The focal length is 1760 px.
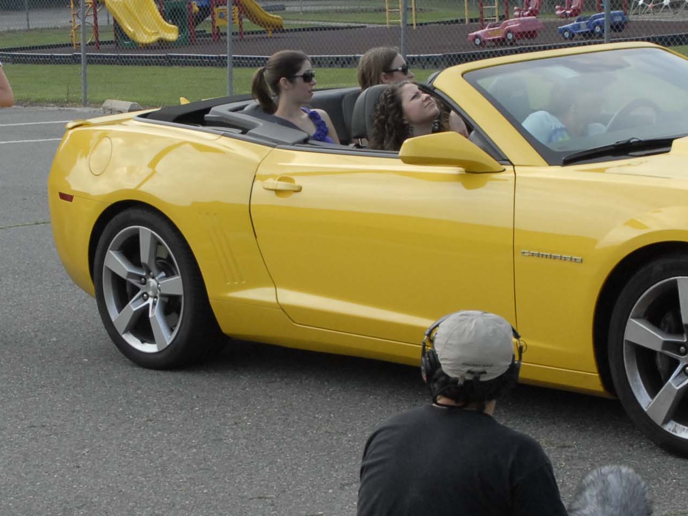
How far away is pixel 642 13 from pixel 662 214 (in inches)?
997

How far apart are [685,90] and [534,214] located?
122 cm

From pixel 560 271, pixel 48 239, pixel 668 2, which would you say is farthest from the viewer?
pixel 668 2

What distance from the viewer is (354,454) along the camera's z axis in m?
6.48

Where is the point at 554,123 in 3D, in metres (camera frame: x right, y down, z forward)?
(0.81, -0.51, 6.84)

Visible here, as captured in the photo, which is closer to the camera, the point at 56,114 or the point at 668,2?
the point at 56,114

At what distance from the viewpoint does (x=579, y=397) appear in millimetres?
7176

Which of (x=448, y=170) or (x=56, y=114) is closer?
(x=448, y=170)

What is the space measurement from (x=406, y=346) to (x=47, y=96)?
18.4 m

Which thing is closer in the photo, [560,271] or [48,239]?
[560,271]

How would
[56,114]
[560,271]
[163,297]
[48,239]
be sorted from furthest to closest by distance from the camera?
[56,114], [48,239], [163,297], [560,271]

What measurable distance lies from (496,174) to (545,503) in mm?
2856

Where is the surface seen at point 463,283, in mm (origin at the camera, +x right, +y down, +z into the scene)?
(444, 97, 6594)

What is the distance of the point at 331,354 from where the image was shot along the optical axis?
8171 millimetres

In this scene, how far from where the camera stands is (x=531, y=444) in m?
3.98

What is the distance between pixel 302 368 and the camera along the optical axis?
26.1ft

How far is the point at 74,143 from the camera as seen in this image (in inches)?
327

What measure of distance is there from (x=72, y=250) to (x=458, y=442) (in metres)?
4.58

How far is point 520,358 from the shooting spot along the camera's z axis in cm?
490

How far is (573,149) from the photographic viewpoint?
674 centimetres

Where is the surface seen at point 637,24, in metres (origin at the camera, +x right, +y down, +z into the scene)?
(5.03, -4.01, 30.81)

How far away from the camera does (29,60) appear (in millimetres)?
32980

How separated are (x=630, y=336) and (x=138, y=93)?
1895cm
